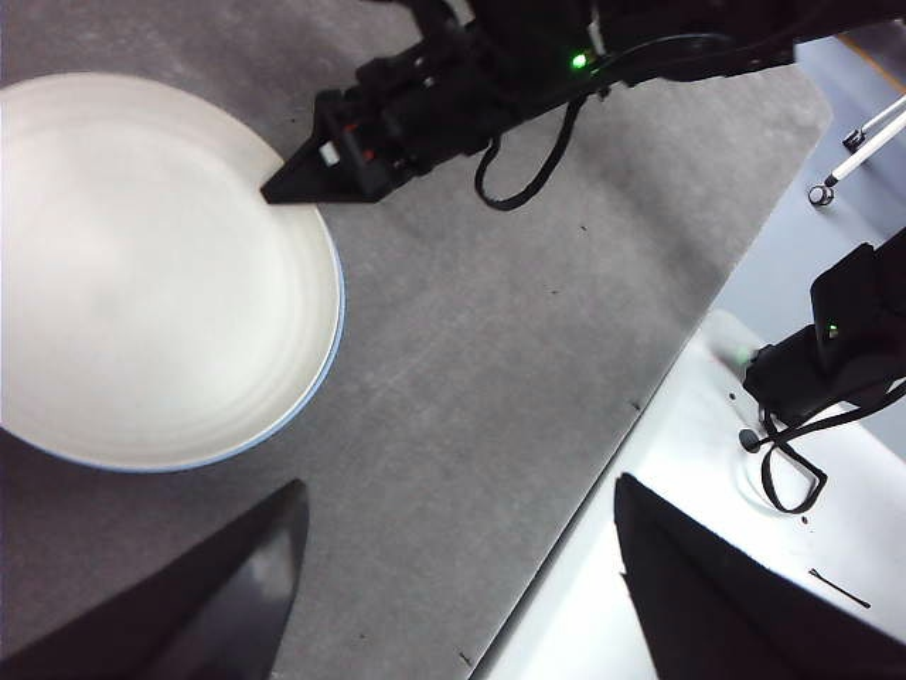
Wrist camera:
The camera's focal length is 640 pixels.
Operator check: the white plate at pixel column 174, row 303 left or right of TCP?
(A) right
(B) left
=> B
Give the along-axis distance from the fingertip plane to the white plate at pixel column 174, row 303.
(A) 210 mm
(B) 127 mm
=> A
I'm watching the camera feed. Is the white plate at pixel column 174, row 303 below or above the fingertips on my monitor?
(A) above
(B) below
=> A
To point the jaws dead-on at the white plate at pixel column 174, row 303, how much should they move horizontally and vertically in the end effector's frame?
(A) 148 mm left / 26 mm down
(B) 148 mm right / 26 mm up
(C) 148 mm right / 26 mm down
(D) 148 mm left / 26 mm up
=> A
